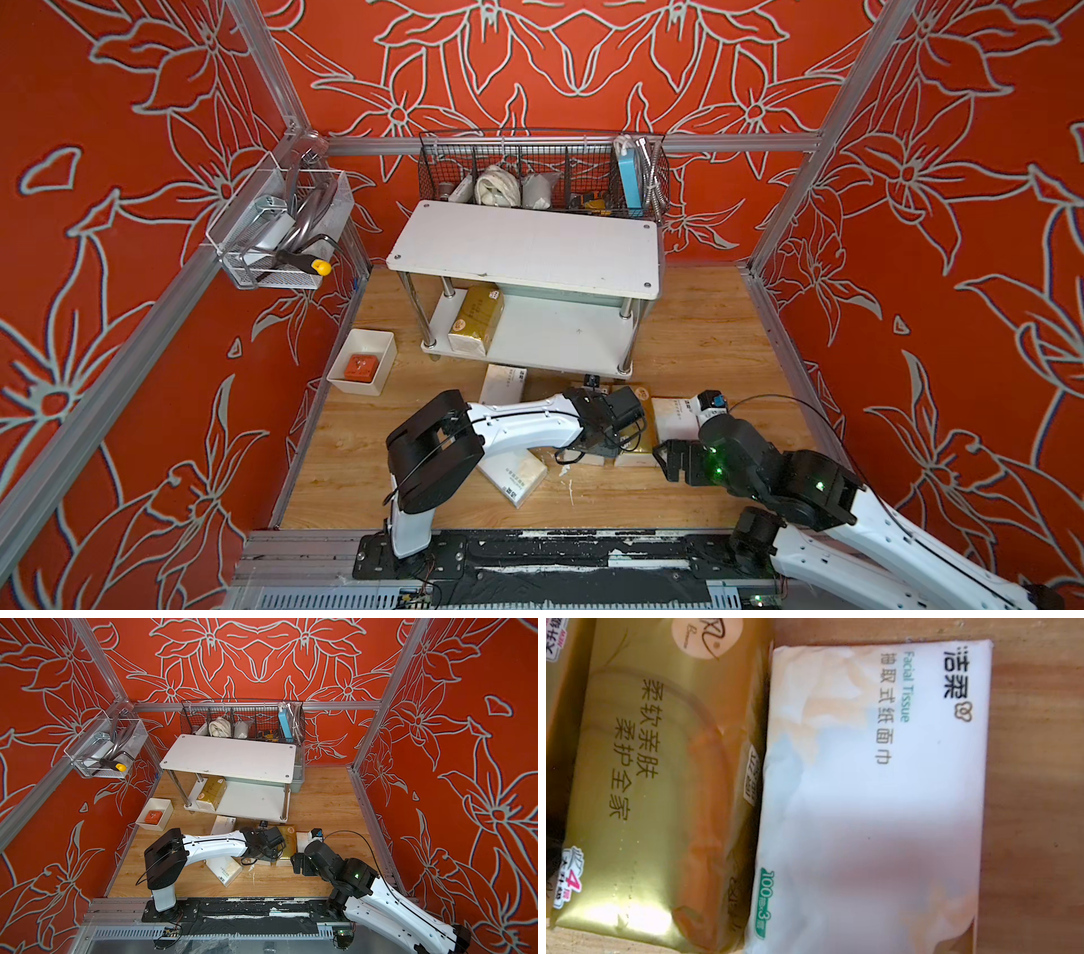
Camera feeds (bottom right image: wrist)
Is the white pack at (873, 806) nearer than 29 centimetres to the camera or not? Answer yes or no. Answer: Yes
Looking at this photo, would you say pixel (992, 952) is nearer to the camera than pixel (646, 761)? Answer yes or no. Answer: No
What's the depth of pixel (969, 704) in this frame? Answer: Depth: 18.6 centimetres.
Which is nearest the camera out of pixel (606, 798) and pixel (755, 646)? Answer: Pixel (606, 798) is closer to the camera.
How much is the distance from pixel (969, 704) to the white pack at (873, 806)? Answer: I get 5.3 centimetres.
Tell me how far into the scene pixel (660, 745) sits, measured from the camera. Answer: The camera is 16.3 centimetres from pixel (660, 745).
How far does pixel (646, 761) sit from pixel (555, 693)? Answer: Roughly 6.1 centimetres.
